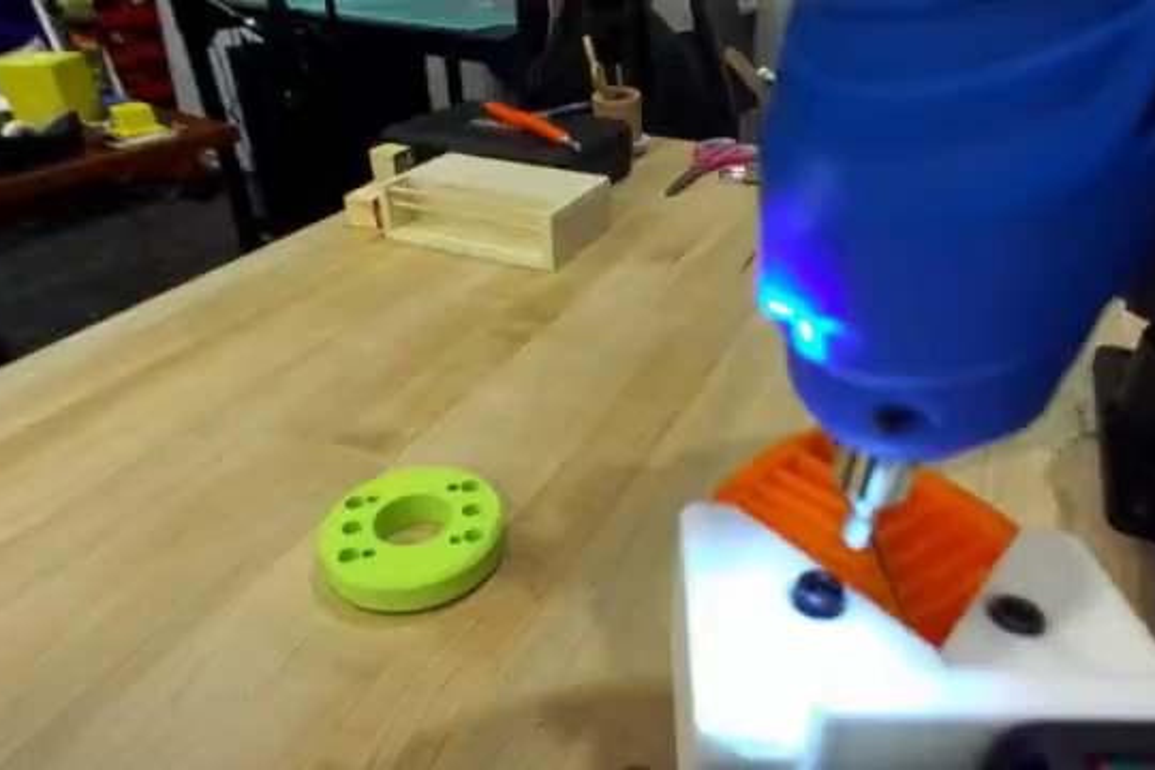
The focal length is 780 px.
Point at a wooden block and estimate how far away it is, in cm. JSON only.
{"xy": [505, 212], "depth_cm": 68.9}
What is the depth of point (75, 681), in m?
0.331
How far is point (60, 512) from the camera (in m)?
0.419
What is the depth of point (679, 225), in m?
0.774
